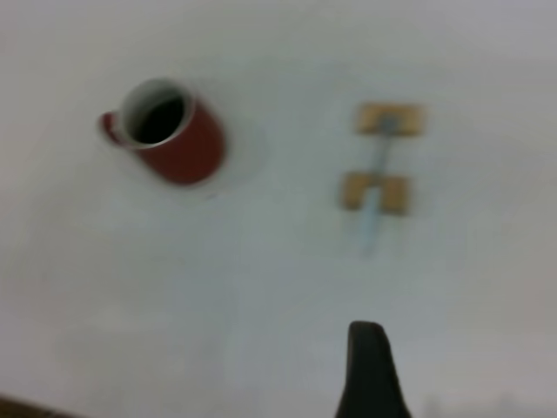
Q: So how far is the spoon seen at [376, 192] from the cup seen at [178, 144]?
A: 19.3 centimetres
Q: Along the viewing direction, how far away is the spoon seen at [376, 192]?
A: 51.2 centimetres
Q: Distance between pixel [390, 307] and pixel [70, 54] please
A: 50.3 centimetres
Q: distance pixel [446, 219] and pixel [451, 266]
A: 4.5 centimetres
